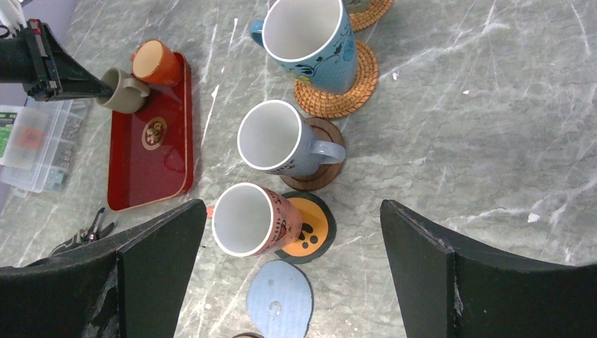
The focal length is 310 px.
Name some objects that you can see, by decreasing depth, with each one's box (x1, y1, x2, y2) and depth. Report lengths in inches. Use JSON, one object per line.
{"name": "clear plastic container", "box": [0, 99, 89, 193], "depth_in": 21.6}
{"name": "clear plastic container", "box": [0, 105, 49, 170], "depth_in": 20.7}
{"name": "red tray", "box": [108, 52, 194, 211], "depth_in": 19.0}
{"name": "orange cup", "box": [131, 39, 183, 87], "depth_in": 17.5}
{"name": "brown wooden coaster", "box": [294, 40, 379, 119], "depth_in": 14.8}
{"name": "brown wooden coaster", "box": [281, 118, 346, 192], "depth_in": 14.3}
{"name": "light blue coaster", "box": [247, 261, 313, 338], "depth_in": 13.5}
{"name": "black and orange coaster", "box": [275, 192, 337, 264], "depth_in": 13.4}
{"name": "blue floral mug", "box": [250, 0, 357, 94], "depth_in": 12.9}
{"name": "light blue mug", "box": [237, 100, 346, 177], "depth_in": 12.6}
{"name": "orange patterned mug", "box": [212, 182, 303, 257], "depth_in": 12.5}

